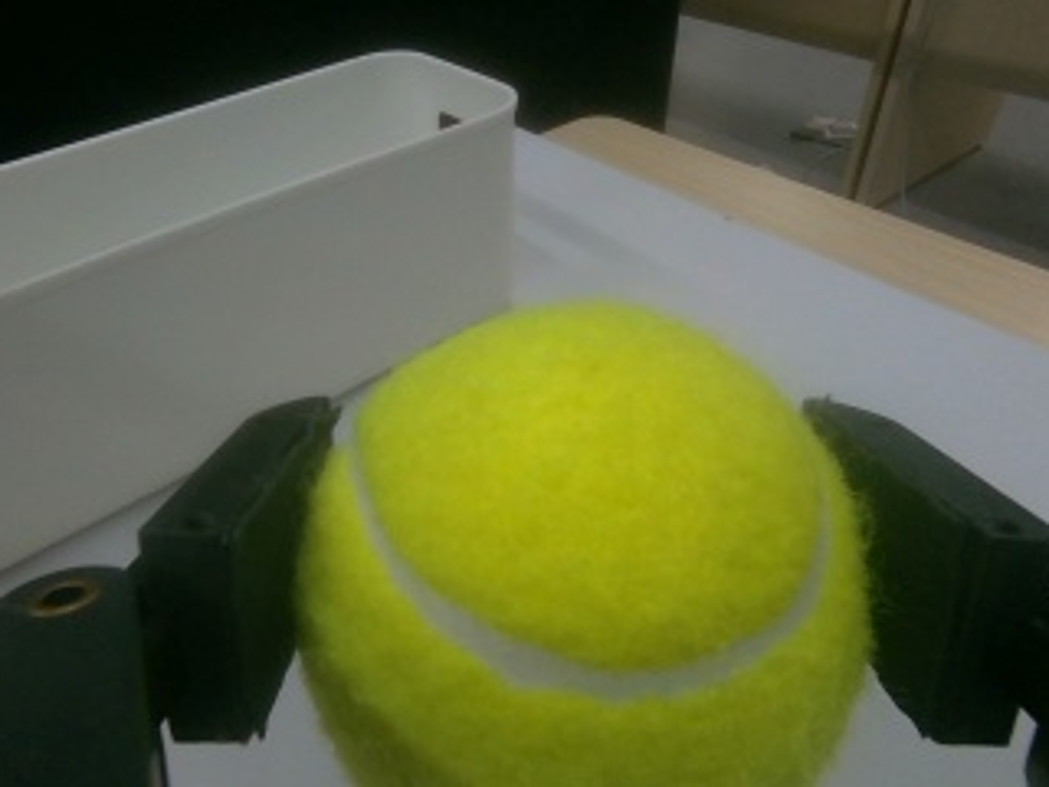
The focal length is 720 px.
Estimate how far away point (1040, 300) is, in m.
0.347
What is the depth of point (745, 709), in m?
0.055
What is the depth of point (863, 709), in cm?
18.9
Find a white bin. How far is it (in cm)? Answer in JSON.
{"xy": [185, 270], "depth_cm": 21.6}
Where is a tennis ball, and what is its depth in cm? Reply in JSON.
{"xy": [585, 611], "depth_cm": 5.4}
